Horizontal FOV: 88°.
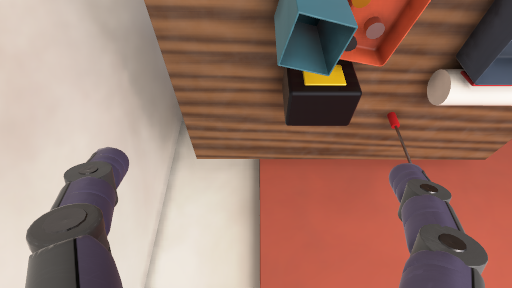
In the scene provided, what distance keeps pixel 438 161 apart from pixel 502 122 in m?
0.26

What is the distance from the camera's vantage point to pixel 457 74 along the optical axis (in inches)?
22.37

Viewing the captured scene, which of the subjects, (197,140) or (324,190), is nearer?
(197,140)

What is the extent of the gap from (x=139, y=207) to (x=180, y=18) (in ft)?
1.87

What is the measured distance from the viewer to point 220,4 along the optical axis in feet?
1.62

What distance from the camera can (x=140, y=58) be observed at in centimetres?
81.7

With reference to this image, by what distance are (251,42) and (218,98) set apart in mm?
184

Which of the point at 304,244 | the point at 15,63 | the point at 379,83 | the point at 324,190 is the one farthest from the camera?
the point at 324,190

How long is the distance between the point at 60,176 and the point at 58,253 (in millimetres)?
519

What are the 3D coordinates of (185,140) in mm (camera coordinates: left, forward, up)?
(317, 1194, 16)

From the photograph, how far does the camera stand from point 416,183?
11.4cm

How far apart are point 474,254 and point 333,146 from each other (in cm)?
80.3

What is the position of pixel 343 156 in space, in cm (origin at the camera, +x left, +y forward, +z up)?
(-29.8, 90.4, -4.3)

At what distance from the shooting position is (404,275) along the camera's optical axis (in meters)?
0.08

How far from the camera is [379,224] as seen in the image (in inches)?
33.31

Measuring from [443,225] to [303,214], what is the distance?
80.9cm

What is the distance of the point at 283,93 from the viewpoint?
610 mm

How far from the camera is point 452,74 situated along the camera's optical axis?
0.57m

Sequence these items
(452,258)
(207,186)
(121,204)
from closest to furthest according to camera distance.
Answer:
(452,258), (121,204), (207,186)

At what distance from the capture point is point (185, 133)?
1.22 metres

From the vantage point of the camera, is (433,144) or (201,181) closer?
(433,144)

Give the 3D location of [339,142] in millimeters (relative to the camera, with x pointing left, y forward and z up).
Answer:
(-264, 839, 5)

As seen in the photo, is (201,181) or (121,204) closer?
(121,204)
